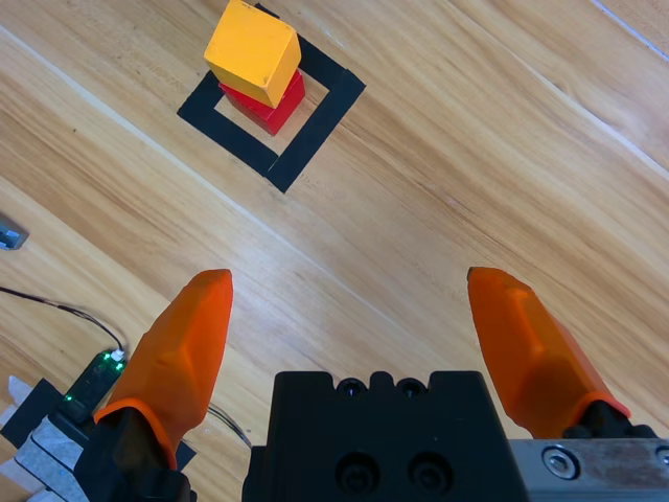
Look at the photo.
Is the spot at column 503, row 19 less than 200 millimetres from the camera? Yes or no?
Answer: No.
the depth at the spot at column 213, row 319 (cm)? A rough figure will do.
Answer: About 12 centimetres.
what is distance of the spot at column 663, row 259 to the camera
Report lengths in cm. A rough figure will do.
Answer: 32 centimetres or so.
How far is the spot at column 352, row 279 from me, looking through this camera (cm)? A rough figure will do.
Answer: Approximately 32 centimetres.
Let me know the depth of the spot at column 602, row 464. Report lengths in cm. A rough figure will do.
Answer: 7 centimetres.
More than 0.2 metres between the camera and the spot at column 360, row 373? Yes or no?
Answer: Yes.
